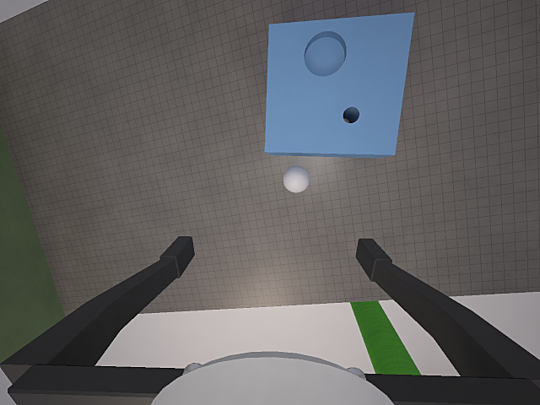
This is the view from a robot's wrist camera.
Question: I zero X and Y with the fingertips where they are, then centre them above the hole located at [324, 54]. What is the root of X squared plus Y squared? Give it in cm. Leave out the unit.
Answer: 20.0

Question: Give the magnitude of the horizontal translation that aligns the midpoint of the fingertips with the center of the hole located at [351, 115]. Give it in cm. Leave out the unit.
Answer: 14.3

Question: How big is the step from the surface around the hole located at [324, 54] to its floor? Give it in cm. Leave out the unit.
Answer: 1.1

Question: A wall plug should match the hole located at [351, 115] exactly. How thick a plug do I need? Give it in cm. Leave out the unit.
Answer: 2.1

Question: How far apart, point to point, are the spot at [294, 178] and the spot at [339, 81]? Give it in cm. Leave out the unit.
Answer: 13.9

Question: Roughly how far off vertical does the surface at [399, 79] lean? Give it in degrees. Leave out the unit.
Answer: 90

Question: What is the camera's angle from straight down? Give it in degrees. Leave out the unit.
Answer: 13

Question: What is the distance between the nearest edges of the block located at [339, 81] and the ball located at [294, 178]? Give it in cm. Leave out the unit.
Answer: 1.7

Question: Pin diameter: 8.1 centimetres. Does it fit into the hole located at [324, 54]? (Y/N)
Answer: N.

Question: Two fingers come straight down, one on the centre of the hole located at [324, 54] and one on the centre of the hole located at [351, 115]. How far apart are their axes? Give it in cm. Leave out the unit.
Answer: 8.4

